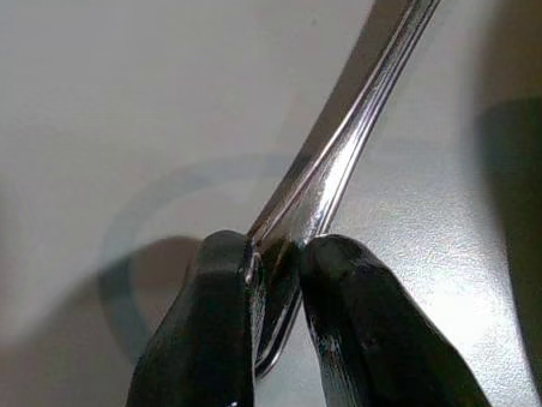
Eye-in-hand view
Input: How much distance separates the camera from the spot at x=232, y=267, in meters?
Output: 0.081 meters or so.
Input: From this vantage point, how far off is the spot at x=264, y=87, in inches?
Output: It's 4.5 inches away.
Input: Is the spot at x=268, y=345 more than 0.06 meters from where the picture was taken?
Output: yep
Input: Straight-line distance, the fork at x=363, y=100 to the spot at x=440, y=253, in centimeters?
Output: Estimated: 4.0 centimeters.
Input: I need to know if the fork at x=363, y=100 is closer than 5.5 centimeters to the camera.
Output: nope
